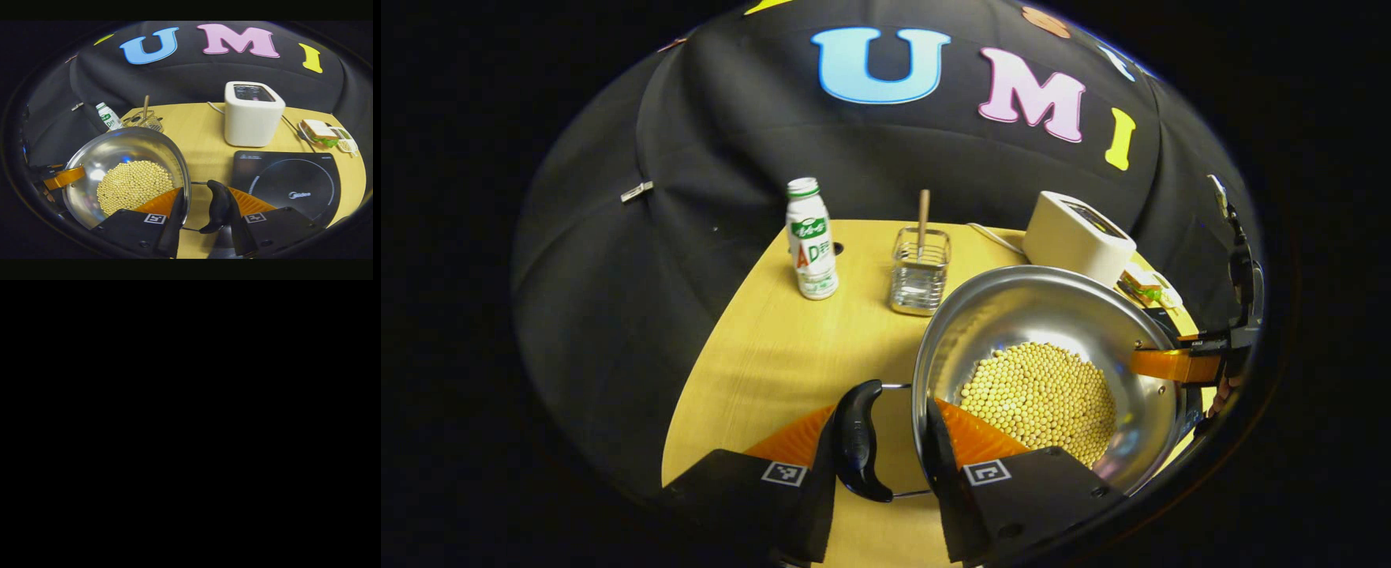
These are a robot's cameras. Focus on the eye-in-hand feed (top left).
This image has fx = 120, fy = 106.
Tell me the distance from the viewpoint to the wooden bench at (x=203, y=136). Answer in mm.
358 millimeters
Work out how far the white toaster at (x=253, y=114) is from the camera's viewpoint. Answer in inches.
7.6 inches
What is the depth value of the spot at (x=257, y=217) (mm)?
51 millimeters
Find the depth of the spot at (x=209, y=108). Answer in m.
0.485 meters
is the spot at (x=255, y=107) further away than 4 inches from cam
yep
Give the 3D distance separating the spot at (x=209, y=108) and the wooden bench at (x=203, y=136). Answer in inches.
7.8 inches
